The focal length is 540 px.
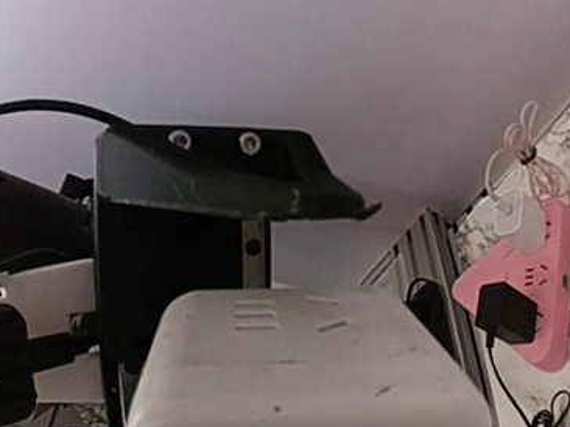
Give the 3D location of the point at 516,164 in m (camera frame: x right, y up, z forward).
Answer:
(0.255, 0.056, 0.556)

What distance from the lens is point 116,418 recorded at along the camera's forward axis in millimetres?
171

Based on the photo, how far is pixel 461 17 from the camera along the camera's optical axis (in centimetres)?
52.6

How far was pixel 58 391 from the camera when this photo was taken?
0.556 feet

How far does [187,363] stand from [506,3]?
1.814 feet

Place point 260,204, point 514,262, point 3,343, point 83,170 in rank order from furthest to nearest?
point 83,170 → point 514,262 → point 3,343 → point 260,204

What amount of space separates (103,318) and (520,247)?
367 mm

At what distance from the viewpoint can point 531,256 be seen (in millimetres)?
427

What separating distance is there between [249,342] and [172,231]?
86 mm

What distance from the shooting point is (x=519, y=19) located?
1.696 ft

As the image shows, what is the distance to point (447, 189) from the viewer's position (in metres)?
0.659

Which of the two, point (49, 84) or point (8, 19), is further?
point (49, 84)

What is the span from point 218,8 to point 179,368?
20.46 inches

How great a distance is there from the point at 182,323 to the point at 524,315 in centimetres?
35.9

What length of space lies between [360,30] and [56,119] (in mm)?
379

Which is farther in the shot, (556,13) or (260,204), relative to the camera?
(556,13)

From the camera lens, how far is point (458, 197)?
2.175 feet

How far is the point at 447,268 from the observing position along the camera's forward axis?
60.7 centimetres

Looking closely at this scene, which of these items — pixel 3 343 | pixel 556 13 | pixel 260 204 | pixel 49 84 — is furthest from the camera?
pixel 49 84

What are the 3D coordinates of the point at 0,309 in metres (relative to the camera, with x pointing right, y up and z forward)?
(-0.085, -0.028, 0.144)

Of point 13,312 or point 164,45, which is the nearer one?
point 13,312

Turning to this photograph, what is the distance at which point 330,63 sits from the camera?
0.569 meters

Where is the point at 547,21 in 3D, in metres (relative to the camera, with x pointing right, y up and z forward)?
(0.283, 0.211, 0.512)
